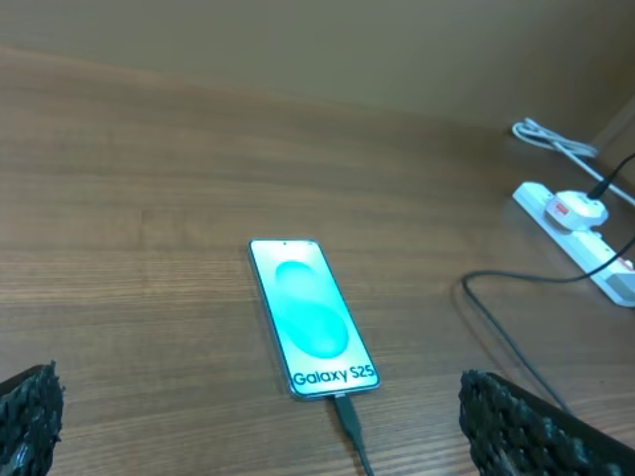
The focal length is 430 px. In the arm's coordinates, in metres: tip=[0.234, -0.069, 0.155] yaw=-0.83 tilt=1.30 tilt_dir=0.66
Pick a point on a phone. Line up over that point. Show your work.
Phone: pixel (328, 364)
Where the gripper would land: below the image
Gap right in the image ~ 0.092 m
Gap up in the image ~ 0.120 m
Image right, in the arm's axes = (cos(yaw), sin(yaw)) = (cos(-0.83), sin(-0.83)) = (0.675, -0.738)
Image up, in the arm's axes = (-sin(yaw), cos(yaw)) = (0.738, 0.675)
Move = gap right * image right + gap up * image up = 0.092 * (0.675, -0.738) + 0.120 * (0.738, 0.675) = (0.151, 0.013) m
New position = tip + move = (0.234, -0.069) + (0.151, 0.013) = (0.385, -0.056) m
Length of the move = sqrt(0.151**2 + 0.013**2) = 0.152 m
Lined up before the move (within 0.02 m)? 0.152 >= 0.02, so no
